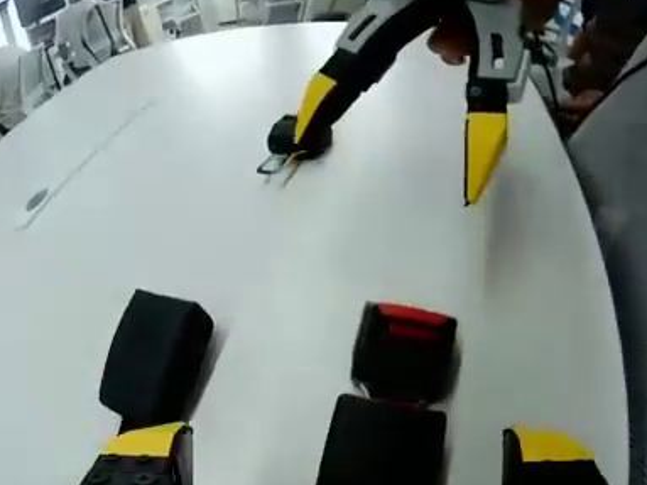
Q: What is the depth value of the point at <325, 98> (mm)? Use a full sentence.
A: The range from the camera to the point at <325, 98> is 213 mm.
Q: From where the camera sits, does the point at <137, 389> lie nearer than the point at <494, 338>? (yes/no)
A: yes
Q: Would the point at <443, 408> be farther from the viewpoint than the point at <44, 174>? (yes/no)
A: no
Q: Is the point at <568, 250> at a shallower depth than the point at <218, 38>? (yes/no)
A: yes
Q: What's the length of the vector from the point at <137, 389> to the point at <443, 408> (mm)? Use a full sentence.
A: The point at <443, 408> lies at a distance from the point at <137, 389> of about 158 mm.
Q: The point at <568, 250> is how far from the point at <44, 174> (mm)? Use a full sentence.
A: The 3D distance between the point at <44, 174> and the point at <568, 250> comes to 617 mm.
